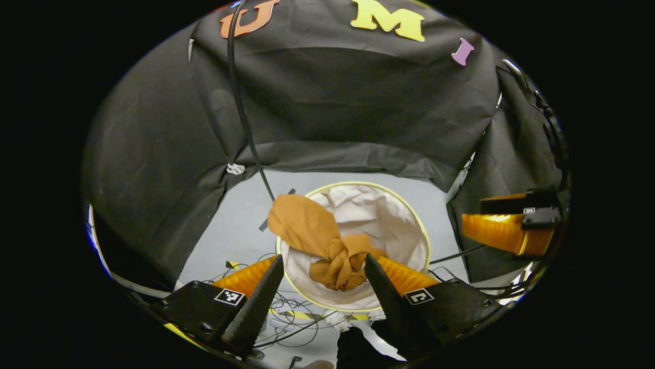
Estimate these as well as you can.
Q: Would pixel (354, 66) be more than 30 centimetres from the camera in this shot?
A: yes
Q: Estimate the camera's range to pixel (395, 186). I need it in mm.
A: 1023 millimetres
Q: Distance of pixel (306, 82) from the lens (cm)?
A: 57 centimetres
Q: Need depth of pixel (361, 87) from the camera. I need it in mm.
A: 577 millimetres
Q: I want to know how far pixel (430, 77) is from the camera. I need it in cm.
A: 46 centimetres
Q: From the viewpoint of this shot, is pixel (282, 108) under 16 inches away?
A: no
